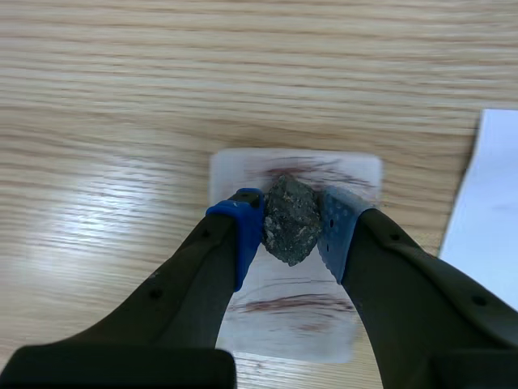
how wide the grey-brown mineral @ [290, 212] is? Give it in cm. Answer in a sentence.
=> In reality, the grey-brown mineral @ [290, 212] is 2.3 centimetres wide.
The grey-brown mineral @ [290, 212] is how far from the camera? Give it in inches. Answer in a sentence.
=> In camera coordinates, the grey-brown mineral @ [290, 212] has a depth of 5.1 inches.
